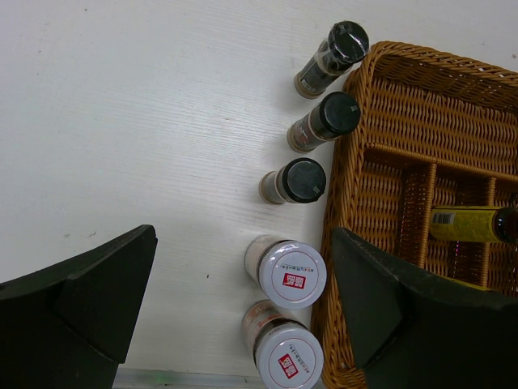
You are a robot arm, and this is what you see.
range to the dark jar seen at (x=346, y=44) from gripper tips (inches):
9.2
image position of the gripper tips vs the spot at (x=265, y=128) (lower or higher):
lower
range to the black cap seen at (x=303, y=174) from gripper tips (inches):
5.6
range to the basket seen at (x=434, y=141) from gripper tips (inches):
14.9
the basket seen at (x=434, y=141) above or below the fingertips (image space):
above
